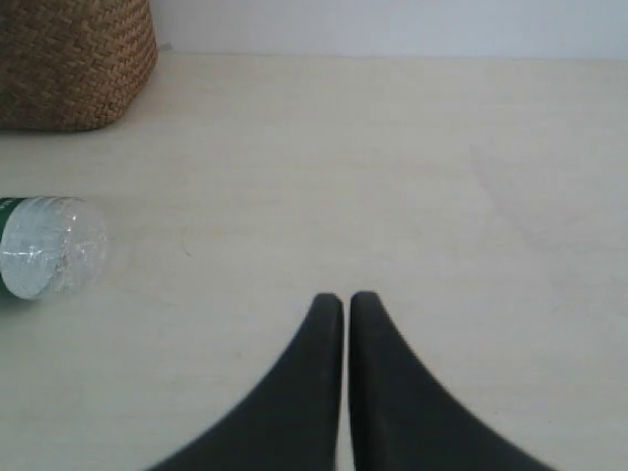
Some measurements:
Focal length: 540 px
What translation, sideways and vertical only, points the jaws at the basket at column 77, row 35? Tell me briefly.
About 22.2 cm left and 2.9 cm up.
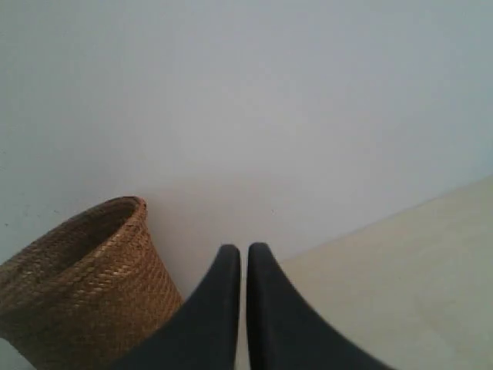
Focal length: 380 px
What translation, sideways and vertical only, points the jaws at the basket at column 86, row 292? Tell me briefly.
About 18.2 cm left and 22.0 cm down.
